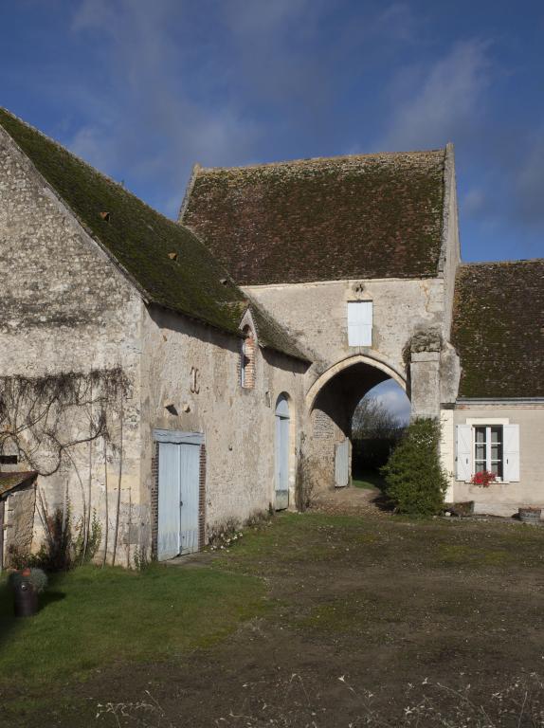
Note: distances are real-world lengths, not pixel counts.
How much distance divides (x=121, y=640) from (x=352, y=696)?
281 centimetres

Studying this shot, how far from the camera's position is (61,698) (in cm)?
654

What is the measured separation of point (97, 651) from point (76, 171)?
10297 mm

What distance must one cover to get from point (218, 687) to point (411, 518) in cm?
1177

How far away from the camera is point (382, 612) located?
30.9 feet

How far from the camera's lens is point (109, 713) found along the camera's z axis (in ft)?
20.2

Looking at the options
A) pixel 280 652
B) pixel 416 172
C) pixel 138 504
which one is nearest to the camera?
pixel 280 652

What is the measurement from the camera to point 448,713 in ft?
19.6

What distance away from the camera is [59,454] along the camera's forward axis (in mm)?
12117

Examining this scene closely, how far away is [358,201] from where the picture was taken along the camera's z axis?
22.2 metres

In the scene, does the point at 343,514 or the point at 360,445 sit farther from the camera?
the point at 360,445

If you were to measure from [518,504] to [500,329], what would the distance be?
481 centimetres

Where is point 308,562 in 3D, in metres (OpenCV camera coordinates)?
(0.60, 3.29, 12.85)

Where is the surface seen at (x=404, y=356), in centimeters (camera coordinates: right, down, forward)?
(336, -18, 1967)

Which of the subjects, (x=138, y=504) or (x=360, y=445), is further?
(x=360, y=445)

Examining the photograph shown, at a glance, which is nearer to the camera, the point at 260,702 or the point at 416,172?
the point at 260,702

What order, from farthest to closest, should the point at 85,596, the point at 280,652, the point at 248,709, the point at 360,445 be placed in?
the point at 360,445 > the point at 85,596 > the point at 280,652 > the point at 248,709

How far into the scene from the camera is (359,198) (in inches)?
877

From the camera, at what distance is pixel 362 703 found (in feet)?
20.5

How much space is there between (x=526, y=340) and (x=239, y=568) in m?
11.3

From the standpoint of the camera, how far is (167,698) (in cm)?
648

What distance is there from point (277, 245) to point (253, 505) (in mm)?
8019

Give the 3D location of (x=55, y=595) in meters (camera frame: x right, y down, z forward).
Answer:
(-2.77, 2.96, 9.91)
